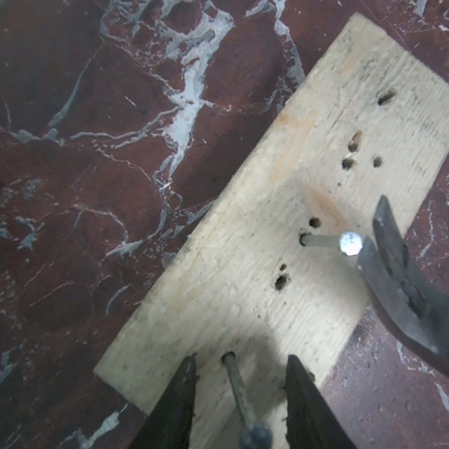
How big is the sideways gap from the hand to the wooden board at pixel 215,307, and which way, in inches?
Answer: It's 0.4 in left.
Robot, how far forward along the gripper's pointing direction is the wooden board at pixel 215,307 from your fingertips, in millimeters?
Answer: Close to 15 mm.
